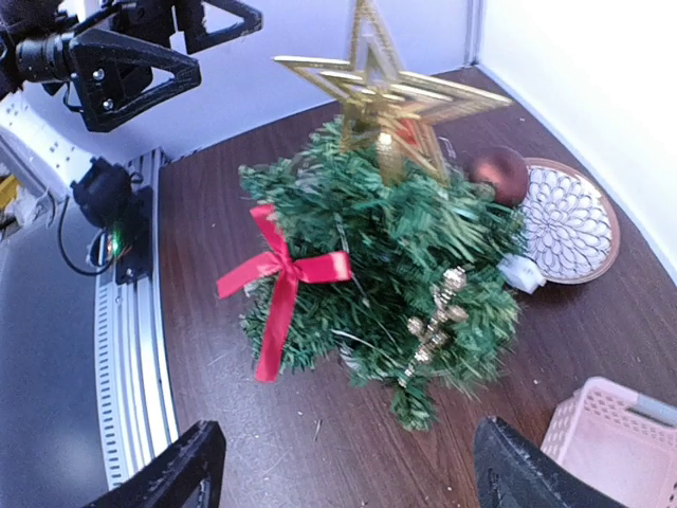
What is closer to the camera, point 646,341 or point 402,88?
point 402,88

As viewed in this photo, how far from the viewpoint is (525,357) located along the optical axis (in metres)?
0.364

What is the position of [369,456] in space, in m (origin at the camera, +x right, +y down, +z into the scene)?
(0.027, 0.214, 0.333)

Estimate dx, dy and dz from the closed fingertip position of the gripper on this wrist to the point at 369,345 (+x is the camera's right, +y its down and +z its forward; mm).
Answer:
(13, -1, 108)

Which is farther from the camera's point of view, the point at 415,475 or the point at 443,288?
the point at 415,475

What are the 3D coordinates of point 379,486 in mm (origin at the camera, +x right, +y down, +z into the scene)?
(36, 241, 314)

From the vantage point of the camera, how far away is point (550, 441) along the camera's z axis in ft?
0.935

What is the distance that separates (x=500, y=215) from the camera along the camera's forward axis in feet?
0.695

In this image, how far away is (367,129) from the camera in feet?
0.477

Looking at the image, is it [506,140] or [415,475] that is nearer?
[415,475]

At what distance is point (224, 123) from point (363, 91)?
24.96 inches

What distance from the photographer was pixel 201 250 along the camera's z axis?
504mm

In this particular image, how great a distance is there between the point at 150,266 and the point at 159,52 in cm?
41.7

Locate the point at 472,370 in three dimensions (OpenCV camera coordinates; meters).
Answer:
(0.071, 0.065, 0.182)

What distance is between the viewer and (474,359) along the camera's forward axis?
183mm

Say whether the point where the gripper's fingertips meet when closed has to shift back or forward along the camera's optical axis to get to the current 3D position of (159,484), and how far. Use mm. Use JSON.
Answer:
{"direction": "back", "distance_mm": 33}

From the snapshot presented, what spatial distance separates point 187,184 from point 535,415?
627mm

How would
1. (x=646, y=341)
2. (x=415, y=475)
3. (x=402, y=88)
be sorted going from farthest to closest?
(x=646, y=341) > (x=415, y=475) > (x=402, y=88)

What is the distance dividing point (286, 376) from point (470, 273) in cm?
27.9

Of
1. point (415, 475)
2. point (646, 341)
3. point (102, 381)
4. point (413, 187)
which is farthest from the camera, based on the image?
point (102, 381)

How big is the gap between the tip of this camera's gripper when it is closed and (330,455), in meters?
0.294

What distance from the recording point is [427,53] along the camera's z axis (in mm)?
690

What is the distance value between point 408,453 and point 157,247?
1.530 ft

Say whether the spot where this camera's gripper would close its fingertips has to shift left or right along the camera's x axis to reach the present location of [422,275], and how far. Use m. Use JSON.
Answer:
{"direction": "right", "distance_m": 0.040}

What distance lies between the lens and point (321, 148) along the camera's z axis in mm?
189

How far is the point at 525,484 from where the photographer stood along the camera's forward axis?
0.065 m

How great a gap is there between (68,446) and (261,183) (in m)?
0.507
